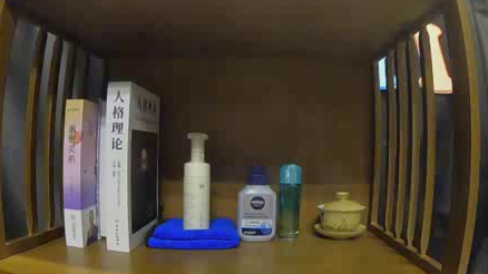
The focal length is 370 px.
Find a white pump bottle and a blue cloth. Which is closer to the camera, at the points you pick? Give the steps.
White pump bottle: at (196, 168), depth ≈ 56.5 cm
Blue cloth: at (212, 237), depth ≈ 51.0 cm
Comparison: 51.0 < 56.5
Closer to the camera: blue cloth
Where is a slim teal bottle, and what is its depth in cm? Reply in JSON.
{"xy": [291, 174], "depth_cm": 56.2}
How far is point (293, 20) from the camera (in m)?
0.468
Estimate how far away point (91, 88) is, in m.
0.623
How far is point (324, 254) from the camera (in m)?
0.487
